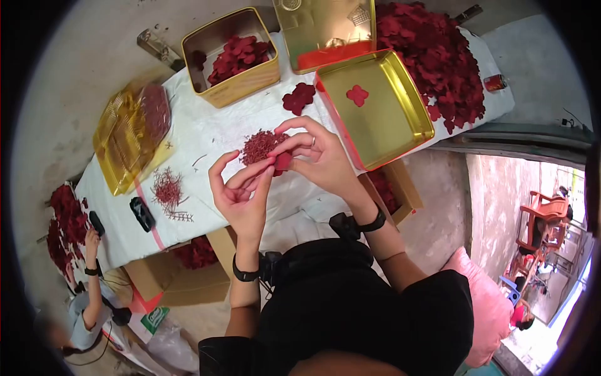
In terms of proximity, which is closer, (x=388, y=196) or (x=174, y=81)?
(x=174, y=81)

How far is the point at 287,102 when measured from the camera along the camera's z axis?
411 millimetres

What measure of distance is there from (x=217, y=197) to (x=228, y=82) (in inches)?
9.25

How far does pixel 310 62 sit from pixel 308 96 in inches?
5.17

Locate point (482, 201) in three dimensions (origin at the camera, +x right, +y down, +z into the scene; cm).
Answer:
(158.7, 10.1, 118.2)

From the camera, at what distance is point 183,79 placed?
376 mm

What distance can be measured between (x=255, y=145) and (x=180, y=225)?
0.31m

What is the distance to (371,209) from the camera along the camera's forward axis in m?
0.30

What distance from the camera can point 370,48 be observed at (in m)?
0.40

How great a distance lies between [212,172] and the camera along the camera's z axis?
22.1cm

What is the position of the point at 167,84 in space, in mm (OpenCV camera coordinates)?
(-389, -298, 373)

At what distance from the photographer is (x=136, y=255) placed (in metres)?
0.45

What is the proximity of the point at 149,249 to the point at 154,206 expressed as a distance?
15.0cm

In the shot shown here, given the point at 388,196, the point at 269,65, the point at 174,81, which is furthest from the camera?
the point at 388,196

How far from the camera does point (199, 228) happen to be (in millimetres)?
455

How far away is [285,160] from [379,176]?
70.0 cm

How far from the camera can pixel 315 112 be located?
43.2 cm

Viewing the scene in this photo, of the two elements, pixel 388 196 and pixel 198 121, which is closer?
pixel 198 121

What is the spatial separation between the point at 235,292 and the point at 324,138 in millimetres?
326

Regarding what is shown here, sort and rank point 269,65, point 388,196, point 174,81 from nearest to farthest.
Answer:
point 269,65 < point 174,81 < point 388,196

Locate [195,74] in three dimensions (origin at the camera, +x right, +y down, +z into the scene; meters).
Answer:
(-0.288, -0.304, 0.374)

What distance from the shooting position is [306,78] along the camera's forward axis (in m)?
0.42

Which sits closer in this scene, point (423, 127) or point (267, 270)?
point (267, 270)
